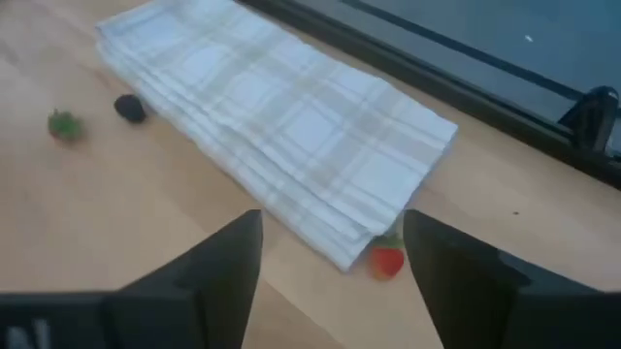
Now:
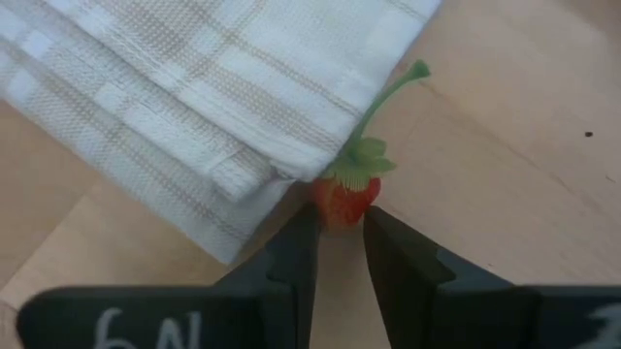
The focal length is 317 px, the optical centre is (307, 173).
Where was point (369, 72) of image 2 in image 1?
[403, 194]
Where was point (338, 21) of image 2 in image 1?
[389, 175]
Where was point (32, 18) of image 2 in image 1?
[279, 176]
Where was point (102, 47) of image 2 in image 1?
[302, 185]
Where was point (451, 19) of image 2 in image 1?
[443, 170]
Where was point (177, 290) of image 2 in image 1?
on the gripper
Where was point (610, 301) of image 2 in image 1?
on the gripper
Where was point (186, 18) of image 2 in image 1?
[331, 175]
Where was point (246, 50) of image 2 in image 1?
[354, 187]
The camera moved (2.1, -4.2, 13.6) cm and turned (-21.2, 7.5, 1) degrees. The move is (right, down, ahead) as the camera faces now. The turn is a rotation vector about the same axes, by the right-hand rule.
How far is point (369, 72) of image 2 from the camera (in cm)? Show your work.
Same point in image 1: (403, 194)
Lens distortion: small
Corrected for the turn = (403, 194) rotated by (21.2, -7.5, -1) degrees = (361, 73)
Parallax in x = 361 − 369 = -8 px, too small to triangulate
Depth ≈ 9.4 cm
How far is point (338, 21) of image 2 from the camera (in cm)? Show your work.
Same point in image 1: (389, 175)
Lens distortion: small
Corrected for the turn = (389, 175) rotated by (21.2, -7.5, -1) degrees = (349, 53)
Parallax in y = 53 − 21 = 32 px
Pixels from centre = 53 − 173 = -120 px
Depth = (focal length × move down − pixels from centre × move ahead) / parallax = (317 × (-4.2) − (-120) × 13.6) / 32 = (-1331.4 − (-1632)) / 32 = 300.6 / 32 = 9.4 cm
